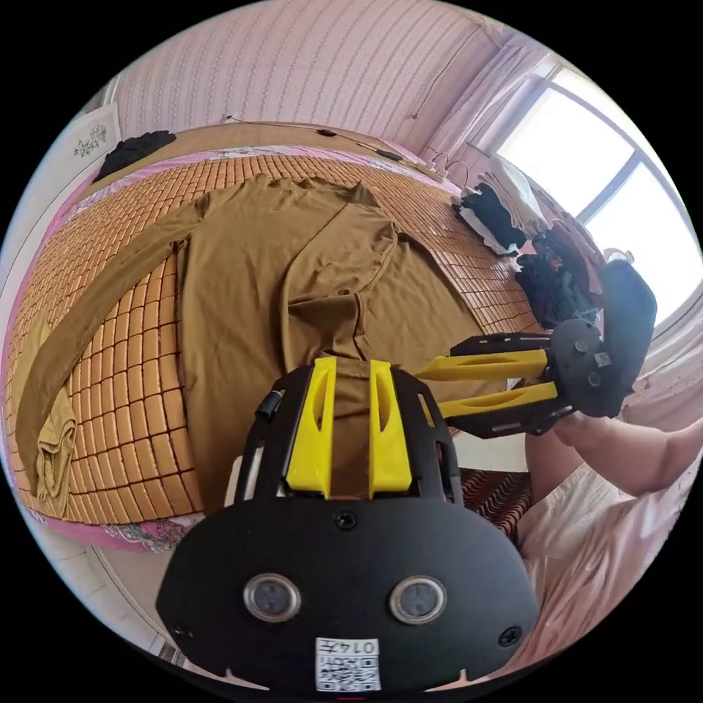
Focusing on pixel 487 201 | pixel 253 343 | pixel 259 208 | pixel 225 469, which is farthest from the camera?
pixel 487 201

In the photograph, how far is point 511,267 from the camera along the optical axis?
2.014 feet

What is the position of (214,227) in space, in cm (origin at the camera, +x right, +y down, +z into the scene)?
(-23.3, -21.5, 25.1)

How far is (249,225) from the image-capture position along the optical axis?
27.7 cm

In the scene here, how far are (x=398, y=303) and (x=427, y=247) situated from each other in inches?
8.70

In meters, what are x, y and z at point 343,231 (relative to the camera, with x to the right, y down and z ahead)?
(-0.024, -0.233, 0.337)

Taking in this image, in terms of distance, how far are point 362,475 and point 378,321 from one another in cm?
19.0

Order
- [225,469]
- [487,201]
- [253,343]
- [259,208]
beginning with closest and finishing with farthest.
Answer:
[225,469], [253,343], [259,208], [487,201]

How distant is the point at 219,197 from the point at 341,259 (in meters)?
0.284

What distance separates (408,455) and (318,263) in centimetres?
28.3

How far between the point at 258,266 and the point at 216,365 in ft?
0.475

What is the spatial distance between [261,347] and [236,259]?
0.146 meters

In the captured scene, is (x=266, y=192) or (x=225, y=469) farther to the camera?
(x=266, y=192)

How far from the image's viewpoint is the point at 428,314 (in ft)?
1.032

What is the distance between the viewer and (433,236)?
1.508 feet

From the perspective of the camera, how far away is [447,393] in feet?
0.873

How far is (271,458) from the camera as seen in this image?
0.213ft

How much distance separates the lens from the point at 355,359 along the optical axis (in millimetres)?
237

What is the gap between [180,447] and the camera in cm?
14.1

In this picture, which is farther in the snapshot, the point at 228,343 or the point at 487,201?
the point at 487,201

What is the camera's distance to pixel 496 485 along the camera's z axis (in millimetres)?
340

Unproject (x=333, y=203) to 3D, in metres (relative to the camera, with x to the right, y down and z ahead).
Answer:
(-0.050, -0.345, 0.381)

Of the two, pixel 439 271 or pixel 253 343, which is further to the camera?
pixel 439 271
